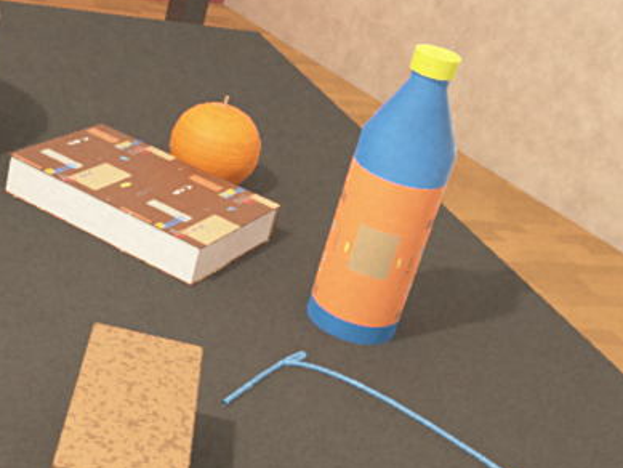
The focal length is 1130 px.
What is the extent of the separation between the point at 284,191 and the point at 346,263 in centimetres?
24.4

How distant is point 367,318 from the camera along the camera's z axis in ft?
2.615

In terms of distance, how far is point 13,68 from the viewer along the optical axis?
112.0 centimetres

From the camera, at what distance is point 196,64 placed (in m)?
1.283

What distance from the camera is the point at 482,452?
72.4 cm

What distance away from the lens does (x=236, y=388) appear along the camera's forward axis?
0.711m

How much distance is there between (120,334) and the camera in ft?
2.022

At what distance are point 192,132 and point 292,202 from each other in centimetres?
11.7

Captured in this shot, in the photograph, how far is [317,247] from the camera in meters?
0.931

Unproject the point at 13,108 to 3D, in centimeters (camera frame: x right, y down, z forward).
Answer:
(-27.5, -11.7, 102.6)

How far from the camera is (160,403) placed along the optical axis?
56.9 centimetres

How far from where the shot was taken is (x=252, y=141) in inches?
37.54

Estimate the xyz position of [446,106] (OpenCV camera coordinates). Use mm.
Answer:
(88, -84, 756)

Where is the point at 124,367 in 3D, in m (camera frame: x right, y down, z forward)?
(-0.098, 0.070, 0.588)
